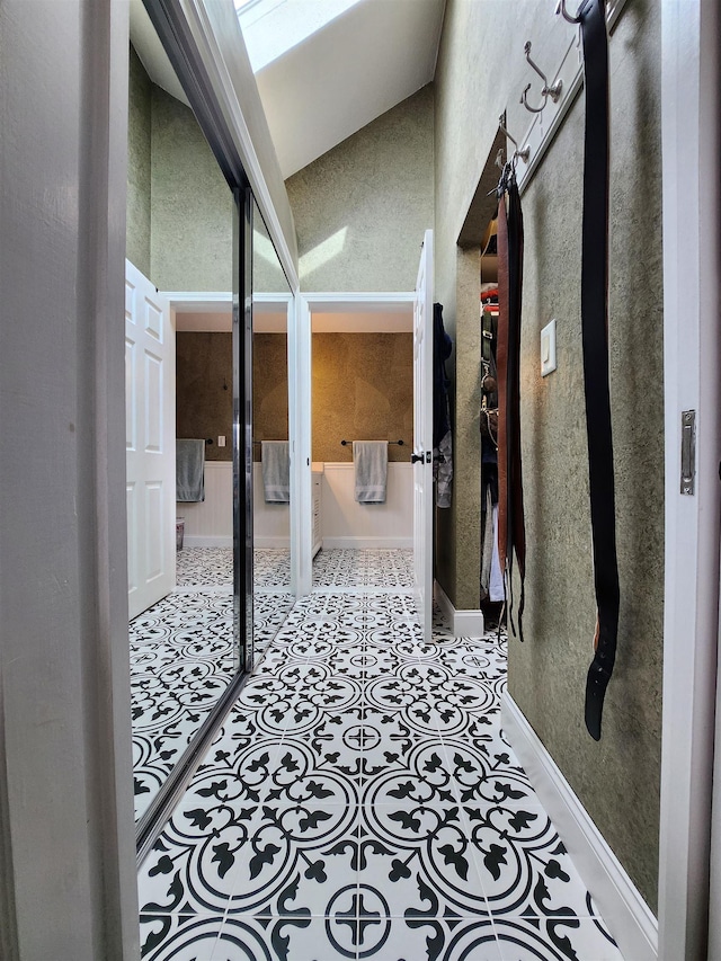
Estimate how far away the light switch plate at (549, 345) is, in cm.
100.8
